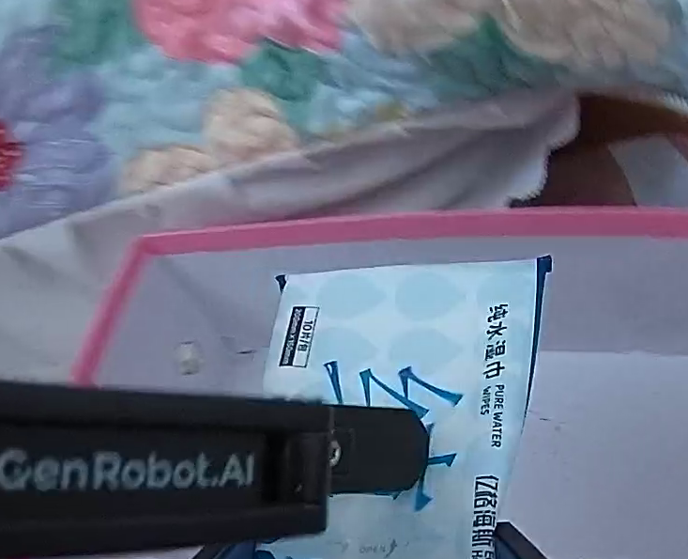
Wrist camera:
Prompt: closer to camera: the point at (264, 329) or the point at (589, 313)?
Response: the point at (589, 313)

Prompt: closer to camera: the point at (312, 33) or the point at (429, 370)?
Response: the point at (429, 370)

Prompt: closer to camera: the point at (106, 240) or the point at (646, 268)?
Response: the point at (646, 268)

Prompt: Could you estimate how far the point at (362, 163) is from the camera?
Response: 354 millimeters

